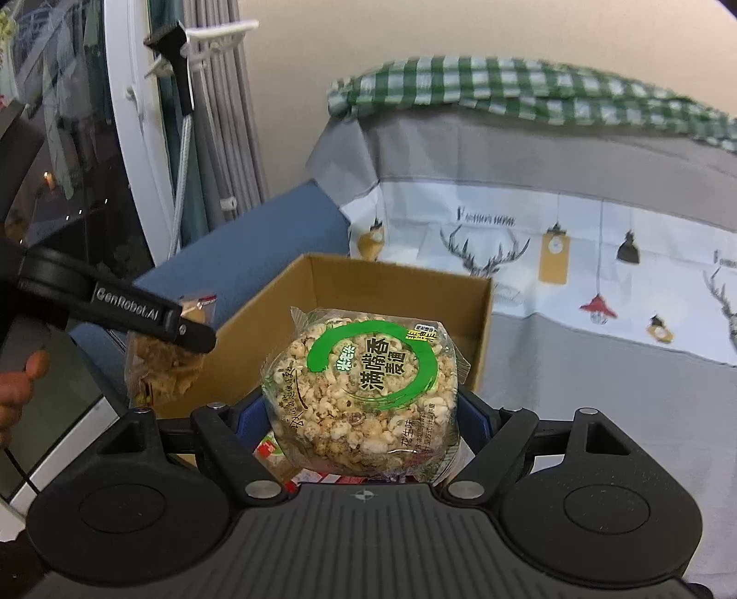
Tell me how far into the scene the spot at (344, 363) sits, measured from the camera. [inches]
=> 4.8
Tell me how far into the scene the spot at (568, 261) sits, measured from the camera. [inches]
=> 23.7
Tell me how far into the scene the spot at (469, 147) sits, measured from the camera. [inches]
=> 24.9
